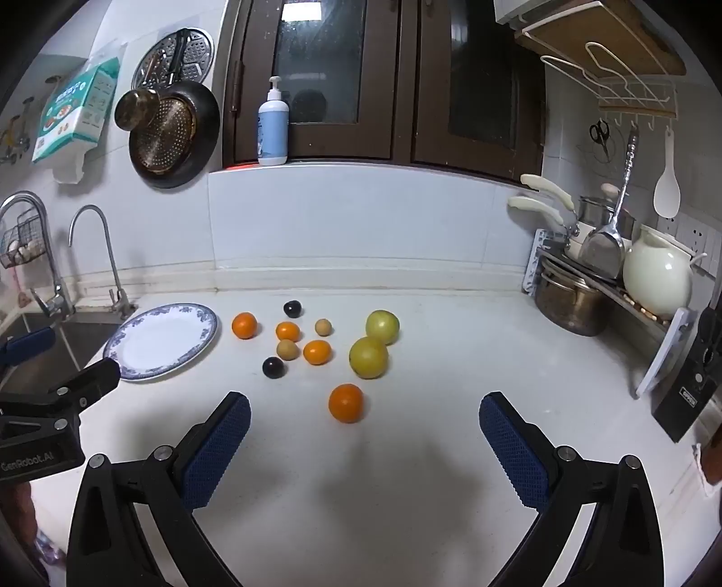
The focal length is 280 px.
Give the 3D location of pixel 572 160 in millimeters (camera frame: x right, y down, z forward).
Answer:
(504, -364, 460)

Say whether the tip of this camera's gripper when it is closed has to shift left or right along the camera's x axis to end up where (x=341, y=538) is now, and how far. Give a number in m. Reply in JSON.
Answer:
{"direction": "left", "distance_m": 0.019}

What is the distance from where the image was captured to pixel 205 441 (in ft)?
0.219

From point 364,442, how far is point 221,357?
0.233 m

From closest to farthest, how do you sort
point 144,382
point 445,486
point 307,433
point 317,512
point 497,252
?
1. point 317,512
2. point 445,486
3. point 307,433
4. point 144,382
5. point 497,252

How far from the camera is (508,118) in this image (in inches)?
18.89

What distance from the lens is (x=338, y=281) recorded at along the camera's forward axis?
556mm

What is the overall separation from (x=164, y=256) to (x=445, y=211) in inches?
24.18

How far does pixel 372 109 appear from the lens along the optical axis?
0.463 m

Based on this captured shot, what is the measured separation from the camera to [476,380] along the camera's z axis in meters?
0.343

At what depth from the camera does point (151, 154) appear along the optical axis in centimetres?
34.8

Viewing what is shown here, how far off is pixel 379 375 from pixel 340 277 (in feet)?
0.865

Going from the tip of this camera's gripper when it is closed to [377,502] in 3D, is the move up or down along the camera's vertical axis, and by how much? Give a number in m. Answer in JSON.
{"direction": "down", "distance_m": 0.127}

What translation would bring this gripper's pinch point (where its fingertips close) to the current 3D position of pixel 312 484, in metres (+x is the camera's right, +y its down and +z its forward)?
(-0.048, 0.117, 0.081)

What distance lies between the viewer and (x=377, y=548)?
0.521 feet

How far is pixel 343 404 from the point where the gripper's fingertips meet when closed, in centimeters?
14.7

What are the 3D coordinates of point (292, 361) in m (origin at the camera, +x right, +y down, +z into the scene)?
(-0.097, 0.067, 0.361)

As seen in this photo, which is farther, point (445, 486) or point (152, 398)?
point (152, 398)

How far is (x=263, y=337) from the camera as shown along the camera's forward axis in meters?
0.403

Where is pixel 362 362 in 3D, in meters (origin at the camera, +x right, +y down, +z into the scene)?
(-0.003, 0.060, 0.323)

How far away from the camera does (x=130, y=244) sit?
1.519 feet

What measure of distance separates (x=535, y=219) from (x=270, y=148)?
1.948 ft

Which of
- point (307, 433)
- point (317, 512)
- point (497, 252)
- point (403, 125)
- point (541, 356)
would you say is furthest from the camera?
point (497, 252)

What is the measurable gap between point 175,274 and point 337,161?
1.384 feet

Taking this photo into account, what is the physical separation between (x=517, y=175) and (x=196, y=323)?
0.759 meters

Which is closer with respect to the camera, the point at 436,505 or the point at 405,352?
the point at 436,505

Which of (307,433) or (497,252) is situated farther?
(497,252)
